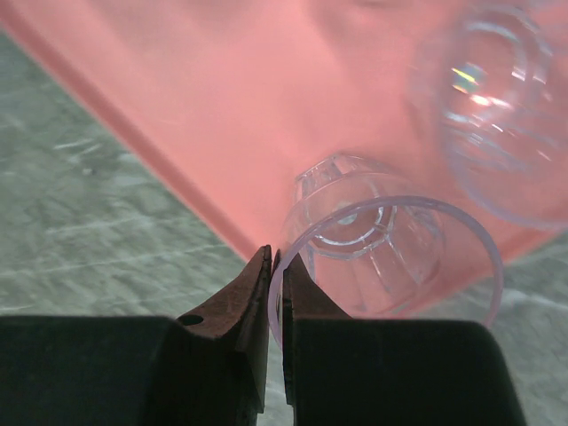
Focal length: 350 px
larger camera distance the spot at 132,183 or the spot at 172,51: The spot at 132,183.
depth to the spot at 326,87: 182 millimeters.
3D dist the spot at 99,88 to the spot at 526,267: 276 millimeters.
